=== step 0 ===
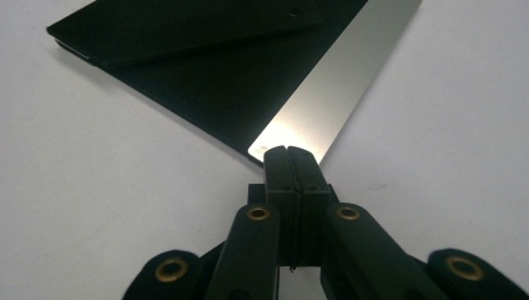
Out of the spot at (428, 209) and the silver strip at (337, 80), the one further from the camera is the silver strip at (337, 80).
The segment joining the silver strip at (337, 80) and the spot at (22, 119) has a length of 15.5 cm.
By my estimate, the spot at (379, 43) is 16.0 cm from the camera.
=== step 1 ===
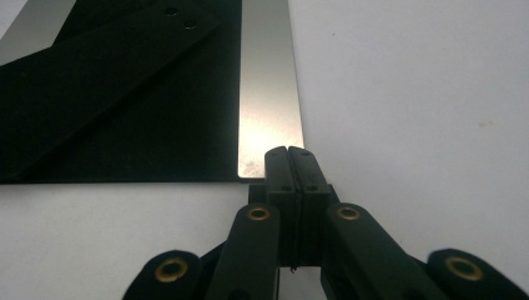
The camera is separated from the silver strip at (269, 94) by 12.2 cm.
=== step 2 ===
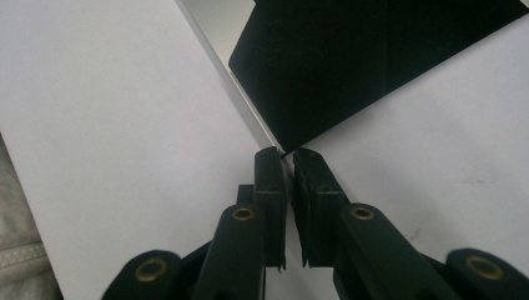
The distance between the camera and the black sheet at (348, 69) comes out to 10.3 cm.
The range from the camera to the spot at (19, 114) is 12.6 cm.
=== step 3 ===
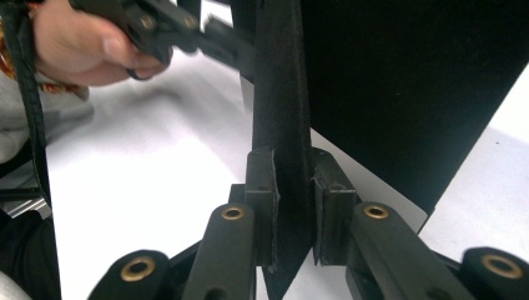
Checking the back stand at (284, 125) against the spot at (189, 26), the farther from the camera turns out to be the spot at (189, 26).
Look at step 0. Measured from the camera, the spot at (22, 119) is 12.6 cm away.
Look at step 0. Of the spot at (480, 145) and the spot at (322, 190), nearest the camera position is the spot at (322, 190).
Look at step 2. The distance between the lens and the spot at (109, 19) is 13.8 cm.
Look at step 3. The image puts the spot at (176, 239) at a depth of 16.4 cm.
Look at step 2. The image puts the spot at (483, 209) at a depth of 10.8 cm.
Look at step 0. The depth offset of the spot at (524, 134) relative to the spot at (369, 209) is 2.2 cm.
